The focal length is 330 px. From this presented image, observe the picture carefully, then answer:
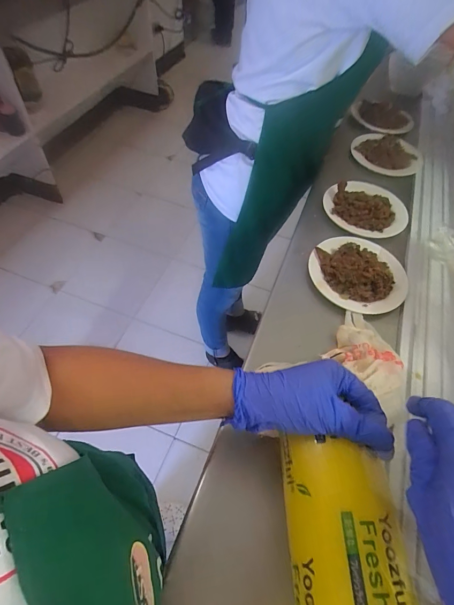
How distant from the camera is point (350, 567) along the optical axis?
235mm

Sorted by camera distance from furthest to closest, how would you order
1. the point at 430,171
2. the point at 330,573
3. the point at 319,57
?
the point at 430,171 → the point at 319,57 → the point at 330,573

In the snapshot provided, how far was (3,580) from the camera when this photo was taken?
0.506 feet

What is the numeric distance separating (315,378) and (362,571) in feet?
0.445

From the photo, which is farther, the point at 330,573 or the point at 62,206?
the point at 62,206

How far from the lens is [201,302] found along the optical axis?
111.9 cm

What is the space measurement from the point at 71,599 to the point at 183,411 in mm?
145

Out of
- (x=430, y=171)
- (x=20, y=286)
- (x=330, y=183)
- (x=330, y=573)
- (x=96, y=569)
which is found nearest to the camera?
(x=96, y=569)

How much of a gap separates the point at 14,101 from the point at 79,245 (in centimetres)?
64.3

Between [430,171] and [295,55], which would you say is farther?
[430,171]

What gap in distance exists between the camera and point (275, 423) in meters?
0.283

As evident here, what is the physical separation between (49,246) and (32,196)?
440mm

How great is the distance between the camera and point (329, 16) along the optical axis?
52.4cm

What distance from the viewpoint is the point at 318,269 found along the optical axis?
0.518m

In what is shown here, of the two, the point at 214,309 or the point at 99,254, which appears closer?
the point at 214,309

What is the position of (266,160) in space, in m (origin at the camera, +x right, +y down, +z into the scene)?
(0.083, -0.301, 0.708)

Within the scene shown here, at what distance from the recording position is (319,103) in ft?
2.036

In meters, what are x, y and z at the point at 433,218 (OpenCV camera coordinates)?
(0.381, -0.154, 0.616)

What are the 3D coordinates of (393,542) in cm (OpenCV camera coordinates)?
(12.3, 17.8, 24.7)

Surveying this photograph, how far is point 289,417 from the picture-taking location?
0.919 feet

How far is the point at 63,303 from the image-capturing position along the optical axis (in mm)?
1544

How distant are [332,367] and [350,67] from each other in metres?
0.553

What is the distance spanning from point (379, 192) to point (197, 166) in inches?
15.04
